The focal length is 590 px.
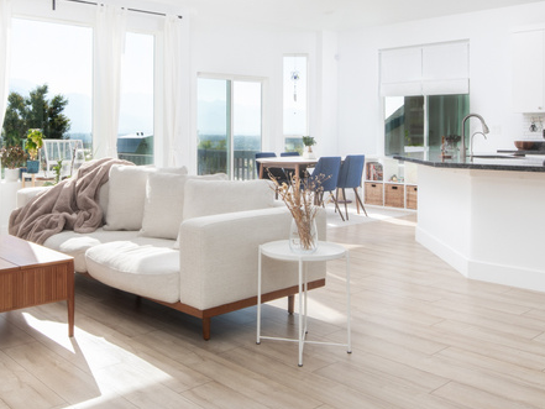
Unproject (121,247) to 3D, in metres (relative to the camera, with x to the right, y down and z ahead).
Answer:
(-0.97, 0.27, 3.75)

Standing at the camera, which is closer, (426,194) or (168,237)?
(168,237)

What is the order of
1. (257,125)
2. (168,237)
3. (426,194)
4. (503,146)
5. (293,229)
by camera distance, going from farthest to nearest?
(257,125) → (503,146) → (426,194) → (168,237) → (293,229)

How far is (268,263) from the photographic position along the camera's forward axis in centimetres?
350

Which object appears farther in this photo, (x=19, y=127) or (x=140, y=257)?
(x=19, y=127)

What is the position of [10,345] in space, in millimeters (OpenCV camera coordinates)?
(-1414, 748, 3160)

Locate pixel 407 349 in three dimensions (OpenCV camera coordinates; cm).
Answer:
(68, 74, 329)

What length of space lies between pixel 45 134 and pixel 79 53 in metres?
1.10

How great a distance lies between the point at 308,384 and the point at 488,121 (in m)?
6.52

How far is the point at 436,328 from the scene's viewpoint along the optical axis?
365 centimetres

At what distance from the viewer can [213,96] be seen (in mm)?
9130

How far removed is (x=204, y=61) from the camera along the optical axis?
28.5 ft

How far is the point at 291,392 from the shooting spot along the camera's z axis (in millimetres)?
2715

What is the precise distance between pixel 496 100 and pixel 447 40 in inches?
45.9

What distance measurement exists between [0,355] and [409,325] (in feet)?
7.49

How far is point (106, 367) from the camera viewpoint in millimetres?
2901

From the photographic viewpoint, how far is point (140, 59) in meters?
7.70

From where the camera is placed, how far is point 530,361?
318cm

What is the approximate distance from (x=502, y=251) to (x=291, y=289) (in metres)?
1.93

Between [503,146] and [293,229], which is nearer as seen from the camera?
[293,229]

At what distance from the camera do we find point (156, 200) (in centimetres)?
421

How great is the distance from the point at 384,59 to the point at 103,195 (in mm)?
6236

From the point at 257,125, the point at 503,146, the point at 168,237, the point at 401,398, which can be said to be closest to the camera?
the point at 401,398
